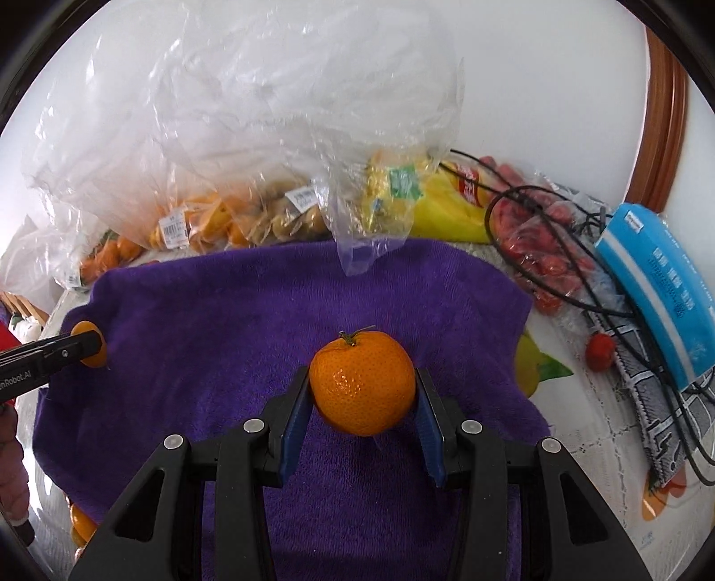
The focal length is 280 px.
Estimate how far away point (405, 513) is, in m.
0.101
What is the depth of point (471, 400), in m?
0.112
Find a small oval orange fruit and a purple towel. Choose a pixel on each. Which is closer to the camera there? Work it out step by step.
Small oval orange fruit: at (361, 376), depth: about 9.6 cm
Purple towel: at (212, 335), depth: about 18.0 cm
Comparison: 9.6 < 18.0
Closer: small oval orange fruit
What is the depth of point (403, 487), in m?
0.110
